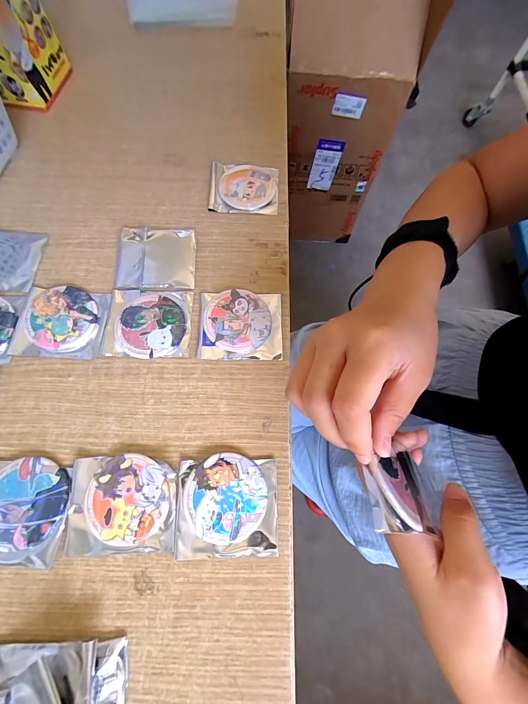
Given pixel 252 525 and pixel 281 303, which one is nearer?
pixel 252 525

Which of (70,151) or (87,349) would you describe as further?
(70,151)

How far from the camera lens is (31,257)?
1.005ft

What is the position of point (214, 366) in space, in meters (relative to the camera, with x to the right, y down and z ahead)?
(-0.045, 0.013, 0.276)

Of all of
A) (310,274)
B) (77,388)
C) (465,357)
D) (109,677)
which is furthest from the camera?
(310,274)

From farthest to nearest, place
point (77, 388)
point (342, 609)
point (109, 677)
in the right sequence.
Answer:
1. point (342, 609)
2. point (77, 388)
3. point (109, 677)

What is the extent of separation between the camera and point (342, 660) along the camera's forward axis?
777 mm

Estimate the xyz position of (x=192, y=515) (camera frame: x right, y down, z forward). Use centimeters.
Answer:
(-5.4, 12.3, 22.7)

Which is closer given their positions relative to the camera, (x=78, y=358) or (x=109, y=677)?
(x=109, y=677)

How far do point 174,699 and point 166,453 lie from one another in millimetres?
155

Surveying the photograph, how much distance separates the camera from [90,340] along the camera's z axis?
0.281 meters

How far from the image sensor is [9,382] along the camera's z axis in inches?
10.51

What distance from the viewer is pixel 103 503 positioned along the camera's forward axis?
23.0cm

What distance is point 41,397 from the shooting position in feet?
0.863

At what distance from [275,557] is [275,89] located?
53.4cm

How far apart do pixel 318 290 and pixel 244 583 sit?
1.012 meters

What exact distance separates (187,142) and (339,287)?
85.0cm

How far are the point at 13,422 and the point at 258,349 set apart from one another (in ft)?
0.712

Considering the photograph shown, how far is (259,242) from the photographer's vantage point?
0.323 m

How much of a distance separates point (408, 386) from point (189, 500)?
0.178 meters

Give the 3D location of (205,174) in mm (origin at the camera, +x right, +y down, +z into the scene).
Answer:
(-69, -209, 354)

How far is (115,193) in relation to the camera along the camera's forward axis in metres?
0.342

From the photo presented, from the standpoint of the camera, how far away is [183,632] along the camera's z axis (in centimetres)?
21.0
